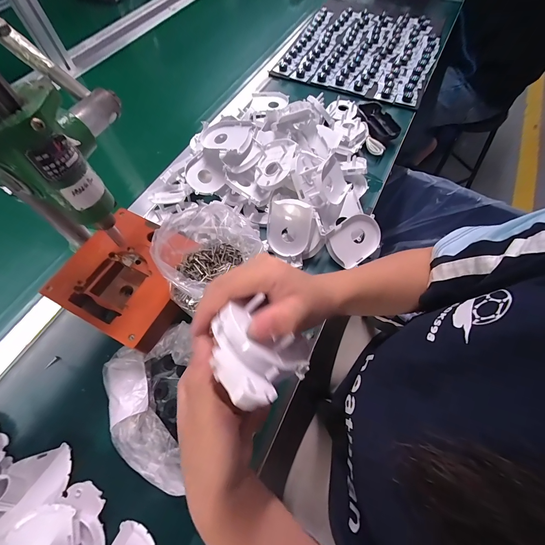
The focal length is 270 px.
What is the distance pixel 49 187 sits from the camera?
0.22 metres

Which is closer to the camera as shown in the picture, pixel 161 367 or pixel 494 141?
pixel 161 367

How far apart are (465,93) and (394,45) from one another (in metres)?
0.38

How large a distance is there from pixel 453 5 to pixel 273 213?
1080 millimetres

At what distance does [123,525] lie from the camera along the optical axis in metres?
0.28

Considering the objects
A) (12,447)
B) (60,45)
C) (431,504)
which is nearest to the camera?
(431,504)

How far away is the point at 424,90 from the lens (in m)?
0.62

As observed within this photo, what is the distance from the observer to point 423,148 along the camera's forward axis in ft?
3.70

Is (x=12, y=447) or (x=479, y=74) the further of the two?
(x=479, y=74)

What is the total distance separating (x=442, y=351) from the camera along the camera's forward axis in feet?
0.76

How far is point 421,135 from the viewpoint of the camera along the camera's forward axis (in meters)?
1.04

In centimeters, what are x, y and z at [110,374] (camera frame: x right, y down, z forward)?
(-20.1, 12.6, 33.7)

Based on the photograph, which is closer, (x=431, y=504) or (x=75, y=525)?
(x=431, y=504)

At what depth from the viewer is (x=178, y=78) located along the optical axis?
42.63 inches

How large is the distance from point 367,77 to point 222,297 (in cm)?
69.2

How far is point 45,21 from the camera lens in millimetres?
592

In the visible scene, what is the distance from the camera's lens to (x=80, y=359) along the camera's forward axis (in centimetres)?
36.6

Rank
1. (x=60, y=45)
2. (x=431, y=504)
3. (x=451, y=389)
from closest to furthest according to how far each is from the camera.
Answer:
(x=431, y=504)
(x=451, y=389)
(x=60, y=45)

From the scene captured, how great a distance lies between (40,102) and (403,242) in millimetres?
886

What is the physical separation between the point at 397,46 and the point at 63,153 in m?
0.83

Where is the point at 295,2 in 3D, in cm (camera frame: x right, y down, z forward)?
(8.1, -93.7, 94.1)

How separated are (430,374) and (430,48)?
81.8cm

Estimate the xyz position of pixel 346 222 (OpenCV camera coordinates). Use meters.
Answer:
(0.111, -0.075, 0.410)
